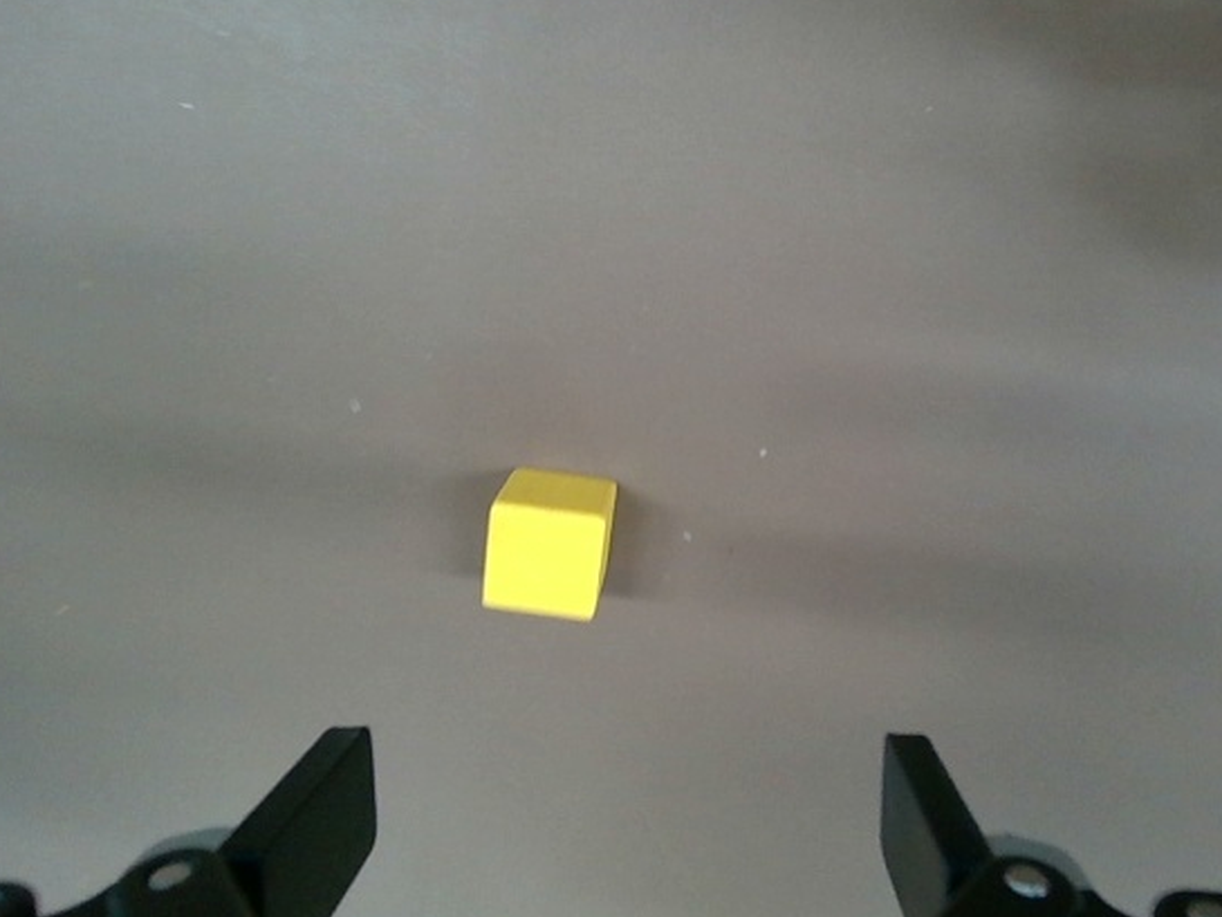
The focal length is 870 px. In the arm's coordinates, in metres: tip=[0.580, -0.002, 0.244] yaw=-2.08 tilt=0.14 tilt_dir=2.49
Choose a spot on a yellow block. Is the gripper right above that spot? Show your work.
Yellow block: pixel (550, 519)
Going straight down, the gripper lands at: (675, 429)
Error right in the image: about -0.052 m
Error up in the image: about -0.027 m
Image right, in the arm's axes = (cos(yaw), sin(yaw)) = (cos(-2.08), sin(-2.08)) = (-0.487, -0.873)
Image up, in the arm's axes = (-sin(yaw), cos(yaw)) = (0.873, -0.487)
Move = error right * image right + error up * image up = -0.052 * (-0.487, -0.873) + (-0.027) * (0.873, -0.487) = (0.002, 0.059) m
Target = tip + move = (0.580, -0.002) + (0.002, 0.059) = (0.582, 0.057) m
Length of the move = sqrt(0.002^2 + 0.059^2) = 0.059 m
Lined up (within 0.02 m)? 0.059 >= 0.02, so no
